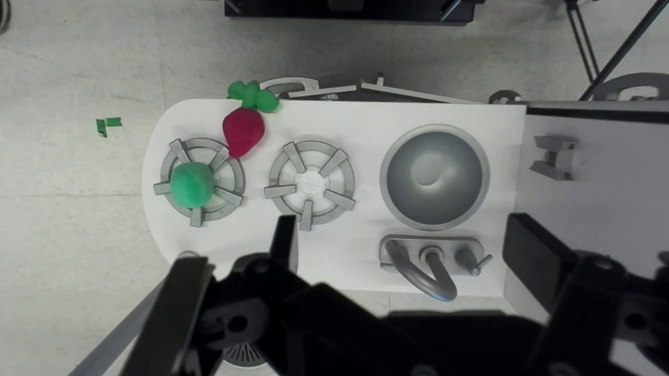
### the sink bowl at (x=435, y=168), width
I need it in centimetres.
approx. 16.0 cm

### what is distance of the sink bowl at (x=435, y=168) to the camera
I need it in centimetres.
approx. 58.6 cm

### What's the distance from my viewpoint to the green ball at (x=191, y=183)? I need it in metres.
approx. 0.530 m

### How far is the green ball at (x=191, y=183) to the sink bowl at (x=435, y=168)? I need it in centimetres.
approx. 35.7 cm

